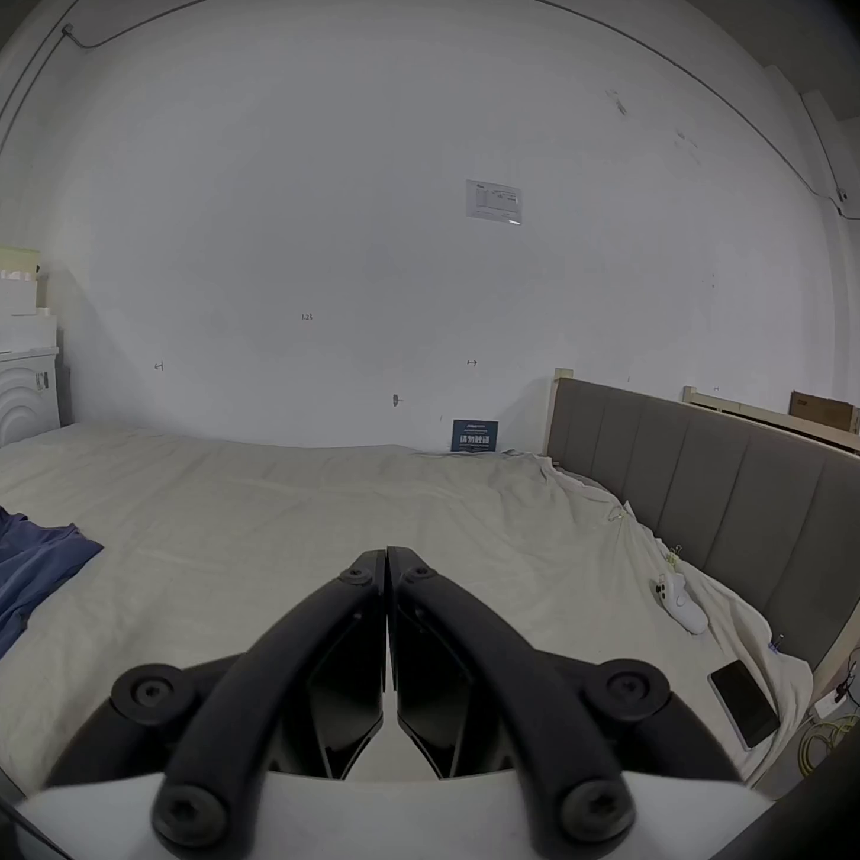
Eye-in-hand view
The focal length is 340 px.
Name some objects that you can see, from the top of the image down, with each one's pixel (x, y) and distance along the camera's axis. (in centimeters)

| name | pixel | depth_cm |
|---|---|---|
| white paper notice | [485, 200] | 108.8 |
| dark blue sign card | [467, 435] | 123.9 |

